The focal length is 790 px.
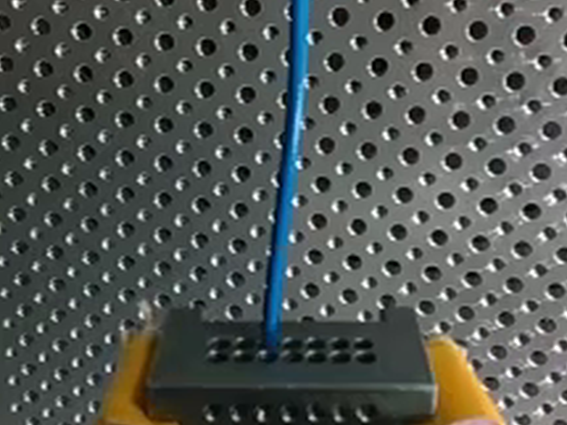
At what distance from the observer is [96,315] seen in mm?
444

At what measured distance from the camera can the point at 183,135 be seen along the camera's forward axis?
391 mm

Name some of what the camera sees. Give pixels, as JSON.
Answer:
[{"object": "connector", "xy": [291, 370]}]

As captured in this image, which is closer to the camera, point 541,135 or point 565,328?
point 541,135

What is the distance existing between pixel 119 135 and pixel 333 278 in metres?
0.130

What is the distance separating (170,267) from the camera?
0.426 m

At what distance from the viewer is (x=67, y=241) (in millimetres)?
426

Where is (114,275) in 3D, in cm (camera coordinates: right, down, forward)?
(-9.2, 3.4, 43.0)

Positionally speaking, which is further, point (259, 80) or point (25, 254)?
point (25, 254)

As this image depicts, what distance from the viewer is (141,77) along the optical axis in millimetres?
382

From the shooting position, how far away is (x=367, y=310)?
0.415m

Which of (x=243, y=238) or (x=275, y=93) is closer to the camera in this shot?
(x=275, y=93)

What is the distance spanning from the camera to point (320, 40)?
1.188 feet

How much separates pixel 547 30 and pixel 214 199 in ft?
0.569

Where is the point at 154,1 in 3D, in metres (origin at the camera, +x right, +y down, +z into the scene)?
(-0.059, -0.096, 0.367)

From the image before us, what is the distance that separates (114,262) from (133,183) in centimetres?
4.9

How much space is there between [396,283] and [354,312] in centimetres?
2.9

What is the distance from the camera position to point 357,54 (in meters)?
0.362
